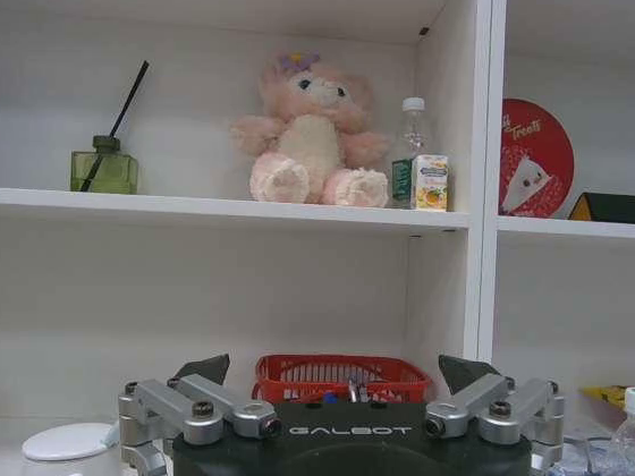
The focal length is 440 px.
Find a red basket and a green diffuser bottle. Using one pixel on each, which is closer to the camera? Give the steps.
Red basket: at (294, 385), depth ≈ 55.6 cm
Green diffuser bottle: at (116, 173), depth ≈ 68.4 cm
Depths: 55.6 < 68.4
Closer: red basket
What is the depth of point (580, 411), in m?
0.804
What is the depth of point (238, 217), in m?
0.523
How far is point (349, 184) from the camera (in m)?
0.565
